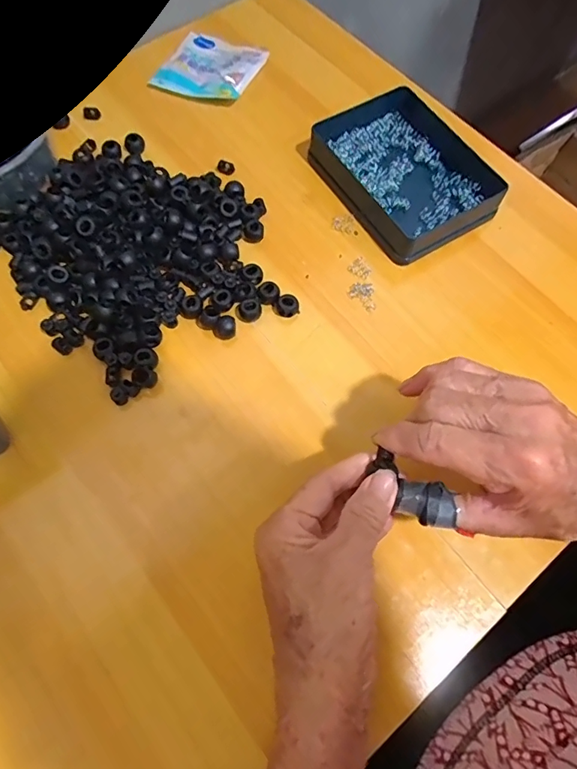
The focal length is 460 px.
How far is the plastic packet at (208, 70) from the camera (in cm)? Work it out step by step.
Endpoints: (149, 85), (269, 52)
Physical size ~ 12.7 cm
Apparent size = sqrt((269 - 149)**2 + (85 - 52)**2) = 124 px
Distance = focal length * physical size / apparent size = 460 * 12.7 / 124 = 47.1 cm
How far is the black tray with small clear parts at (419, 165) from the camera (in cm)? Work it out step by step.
Endpoints: (352, 107), (460, 236)
Physical size ~ 14.9 cm
Apparent size = sqrt((460 - 352)**2 + (236 - 107)**2) = 168 px
Distance = focal length * physical size / apparent size = 460 * 14.9 / 168 = 40.8 cm
